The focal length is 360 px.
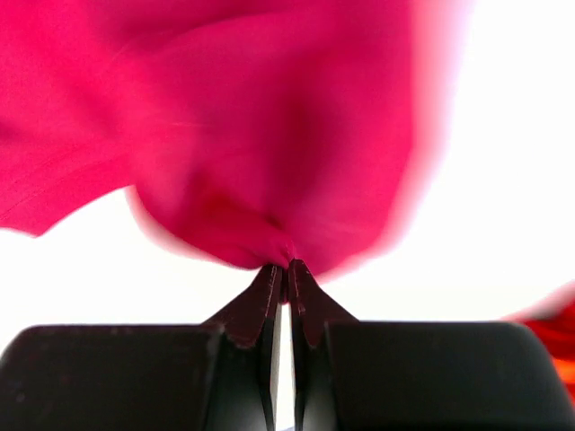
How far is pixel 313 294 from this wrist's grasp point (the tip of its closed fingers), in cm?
5.2

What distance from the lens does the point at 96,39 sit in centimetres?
12.7

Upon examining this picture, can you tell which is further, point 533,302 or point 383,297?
point 533,302

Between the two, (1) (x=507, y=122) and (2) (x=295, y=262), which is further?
(1) (x=507, y=122)

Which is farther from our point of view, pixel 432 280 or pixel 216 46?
pixel 432 280

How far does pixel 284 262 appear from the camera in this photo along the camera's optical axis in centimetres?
13.6

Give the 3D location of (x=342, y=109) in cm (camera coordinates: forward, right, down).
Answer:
(15.9, 2.6, -4.7)

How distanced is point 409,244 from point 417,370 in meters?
0.237

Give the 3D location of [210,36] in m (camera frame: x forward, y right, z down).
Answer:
(0.134, -0.028, -0.068)

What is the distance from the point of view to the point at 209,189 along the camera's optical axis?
17.3cm

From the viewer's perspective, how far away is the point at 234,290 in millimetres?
251

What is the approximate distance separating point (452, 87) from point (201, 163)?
12.7cm

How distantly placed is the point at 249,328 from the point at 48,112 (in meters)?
0.125

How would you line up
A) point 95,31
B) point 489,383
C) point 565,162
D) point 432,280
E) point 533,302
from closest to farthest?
point 489,383 → point 95,31 → point 565,162 → point 432,280 → point 533,302

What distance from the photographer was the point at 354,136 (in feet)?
0.552

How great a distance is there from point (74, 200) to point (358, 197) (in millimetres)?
144

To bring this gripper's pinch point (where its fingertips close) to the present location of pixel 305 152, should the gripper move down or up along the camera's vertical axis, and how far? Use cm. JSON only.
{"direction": "up", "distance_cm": 5.0}

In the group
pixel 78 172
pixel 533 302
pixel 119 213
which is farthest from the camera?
pixel 533 302

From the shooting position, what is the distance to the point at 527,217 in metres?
0.262

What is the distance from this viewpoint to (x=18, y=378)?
31 mm

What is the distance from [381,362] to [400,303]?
0.304m

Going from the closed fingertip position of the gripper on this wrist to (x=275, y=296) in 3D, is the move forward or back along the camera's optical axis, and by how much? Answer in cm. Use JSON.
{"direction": "back", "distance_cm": 4.9}

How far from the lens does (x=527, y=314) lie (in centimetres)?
37.8

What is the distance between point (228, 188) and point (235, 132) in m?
0.027

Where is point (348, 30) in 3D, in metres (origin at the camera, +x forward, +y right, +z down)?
(0.141, 0.026, -0.074)

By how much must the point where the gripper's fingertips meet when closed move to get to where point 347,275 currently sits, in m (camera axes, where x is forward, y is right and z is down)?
(0.114, 0.047, 0.025)

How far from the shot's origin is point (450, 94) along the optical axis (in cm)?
17.4
